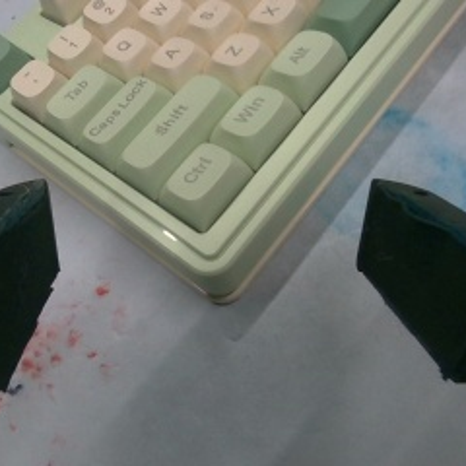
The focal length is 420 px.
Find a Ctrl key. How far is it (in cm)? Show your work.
Position in the image: (204, 185)
Edges: (178, 216), (230, 154)
Size in the image = sqrt((230 - 178)**2 + (216 - 154)**2) = 81 px
Real size ~ 2.2 cm
Distance = focal length * real size / size in the image = 420 * 2.2 / 81 = 11.4 cm
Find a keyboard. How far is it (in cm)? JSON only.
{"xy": [191, 109], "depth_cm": 12.4}
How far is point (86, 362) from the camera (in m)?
0.131
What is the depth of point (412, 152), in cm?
12.9
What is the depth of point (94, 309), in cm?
13.9
